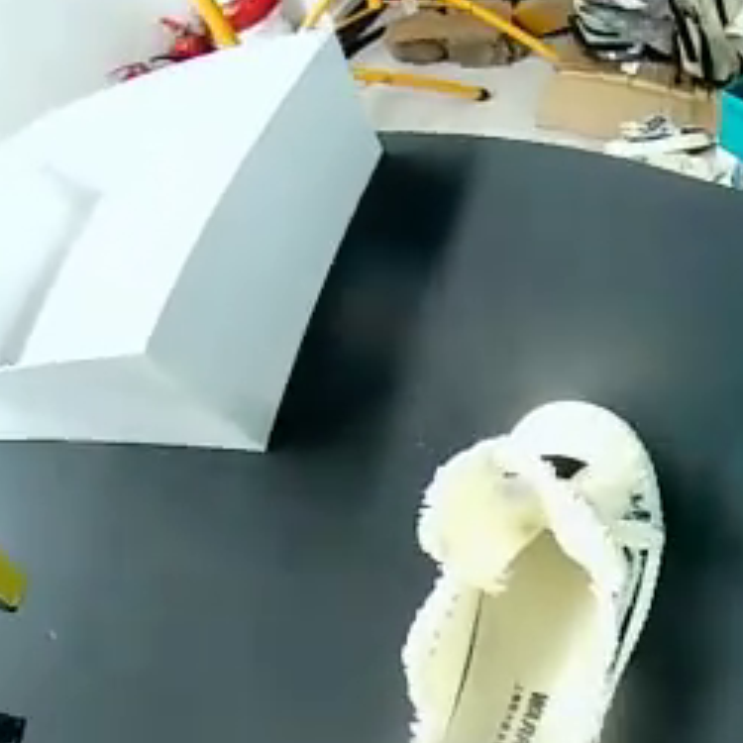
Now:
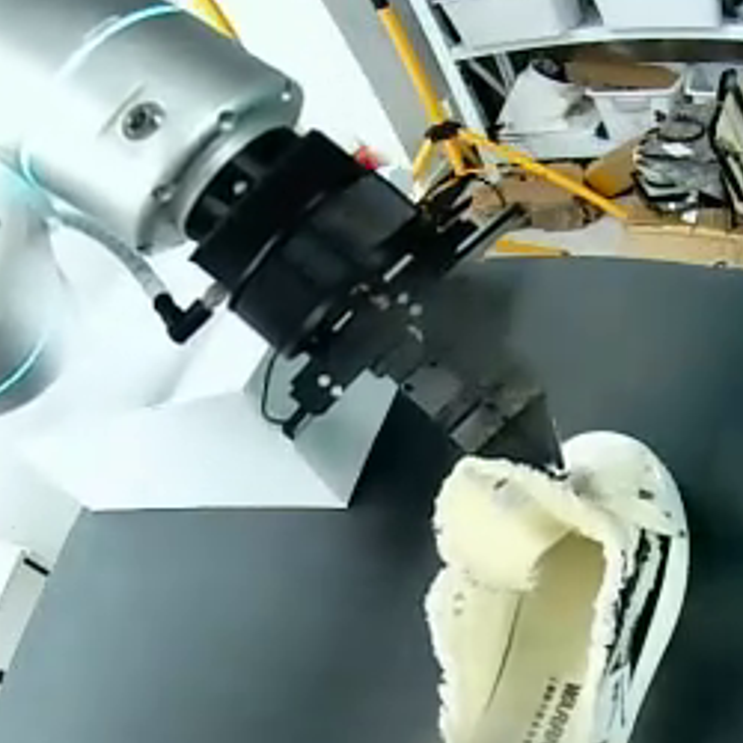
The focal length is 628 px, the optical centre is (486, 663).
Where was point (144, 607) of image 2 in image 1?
[43, 565]
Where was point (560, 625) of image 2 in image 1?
[527, 628]
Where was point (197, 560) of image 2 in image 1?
[97, 509]
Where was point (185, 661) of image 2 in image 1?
[100, 632]
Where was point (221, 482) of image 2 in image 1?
[118, 425]
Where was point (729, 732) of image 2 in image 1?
[689, 736]
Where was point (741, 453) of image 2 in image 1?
[720, 423]
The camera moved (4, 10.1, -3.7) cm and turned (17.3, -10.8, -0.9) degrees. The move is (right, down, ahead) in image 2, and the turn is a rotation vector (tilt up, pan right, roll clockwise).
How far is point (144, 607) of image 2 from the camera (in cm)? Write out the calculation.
Same point in image 1: (43, 565)
Lens distortion: too large to triangulate
Depth by eye ~ 50.5 cm
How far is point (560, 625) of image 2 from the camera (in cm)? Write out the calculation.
Same point in image 1: (527, 628)
Lens distortion: small
With the camera's turn undone = (527, 628) rotated by (-17.3, 10.8, 0.9) degrees = (652, 825)
Disparity in y = 825 - 625 = 200 px
Pixels from centre = 825 - 663 = 162 px
Depth = (focal length * move down - pixels from centre * move ahead) / disparity = (628 * 10.1 - 162 * (-3.7)) / 200 = (6342.8 - (-599.4)) / 200 = 6942.2 / 200 = 34.7 cm
